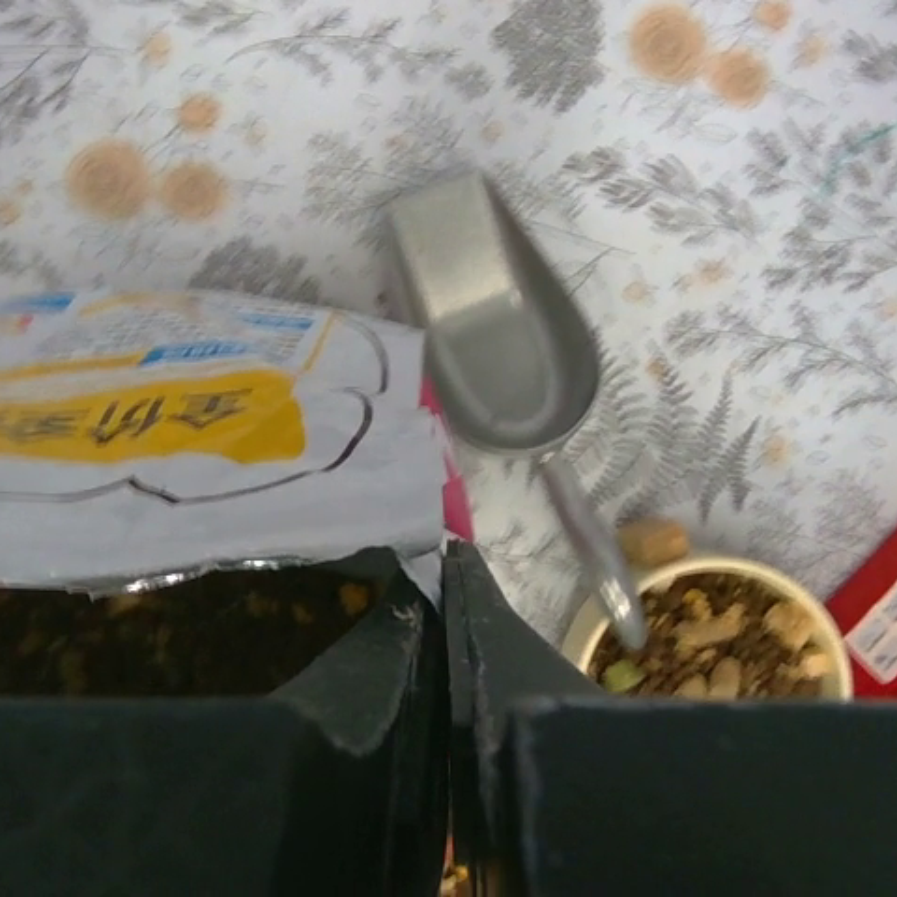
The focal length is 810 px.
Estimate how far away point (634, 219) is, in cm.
41.1
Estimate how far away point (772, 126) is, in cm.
41.6
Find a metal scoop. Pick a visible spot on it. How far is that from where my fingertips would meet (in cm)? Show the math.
Where the fingertips would meet: at (446, 557), depth ~ 14.9 cm
Metal scoop: at (479, 290), depth ~ 40.0 cm
Forward = object depth - fingertip depth = 40.0 - 14.9 = 25.1 cm
Right of the fingertips ~ 1.5 cm
Down from the fingertips ~ -10.1 cm
Total distance = sqrt(forward**2 + right**2 + down**2) = sqrt(25.1**2 + 1.5**2 + (-10.1)**2) = 27.1 cm
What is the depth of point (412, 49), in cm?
40.3
